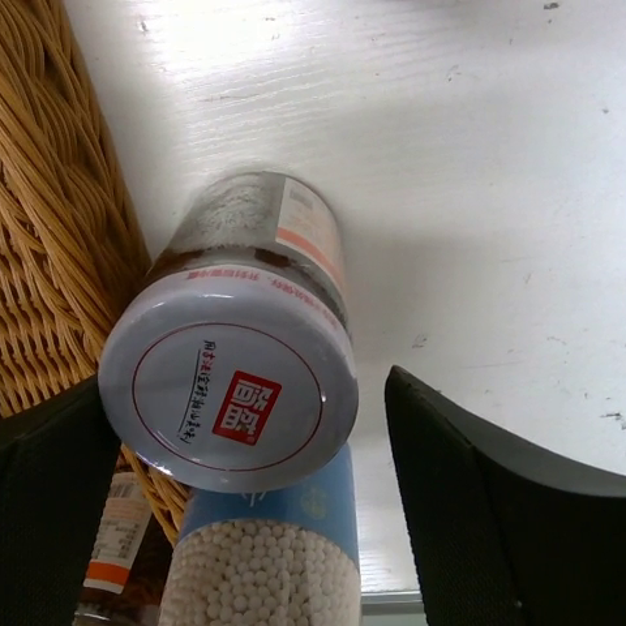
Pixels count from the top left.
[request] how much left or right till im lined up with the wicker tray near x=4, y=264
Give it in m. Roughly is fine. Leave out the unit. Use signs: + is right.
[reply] -0.10
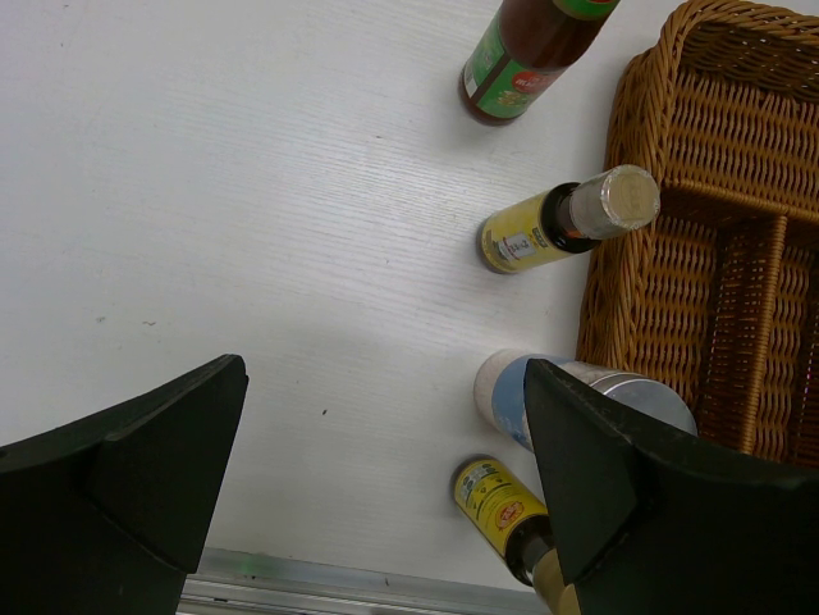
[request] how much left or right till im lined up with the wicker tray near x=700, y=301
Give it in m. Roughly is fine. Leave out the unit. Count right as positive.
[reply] 0.23
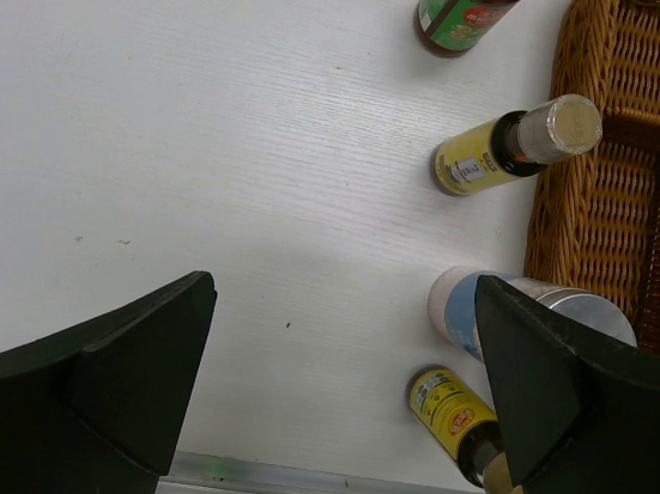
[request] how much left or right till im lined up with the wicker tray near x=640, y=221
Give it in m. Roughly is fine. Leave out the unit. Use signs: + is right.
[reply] 0.23
